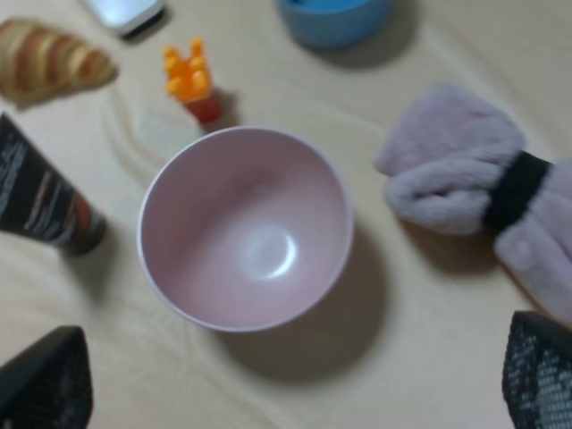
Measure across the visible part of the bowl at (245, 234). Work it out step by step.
True size ≈ 14.6 cm
Edge pixels: (154, 286), (337, 172)
Size in the image = √((337 − 154)² + (286 − 172)²) = 216 px
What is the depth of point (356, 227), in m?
0.430
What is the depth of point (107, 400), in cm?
40.8
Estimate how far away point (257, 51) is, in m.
0.500
